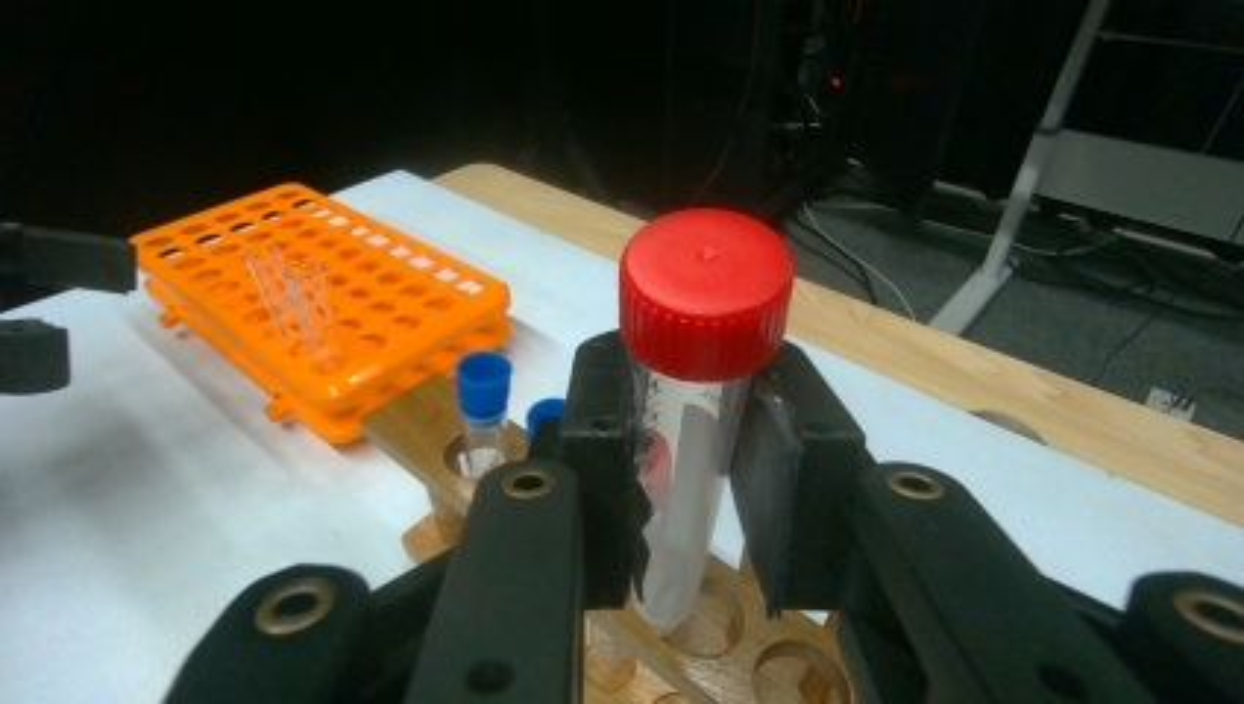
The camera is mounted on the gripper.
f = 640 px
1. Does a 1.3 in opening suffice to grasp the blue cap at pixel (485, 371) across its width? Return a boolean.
True
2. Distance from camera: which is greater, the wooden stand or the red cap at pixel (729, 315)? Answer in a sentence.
Comparing how far the wooden stand and the red cap at pixel (729, 315) are from the camera, the farther is the wooden stand.
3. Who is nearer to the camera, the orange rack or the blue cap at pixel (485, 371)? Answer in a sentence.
Comparing the orange rack with the blue cap at pixel (485, 371), the nearer to the camera is the blue cap.
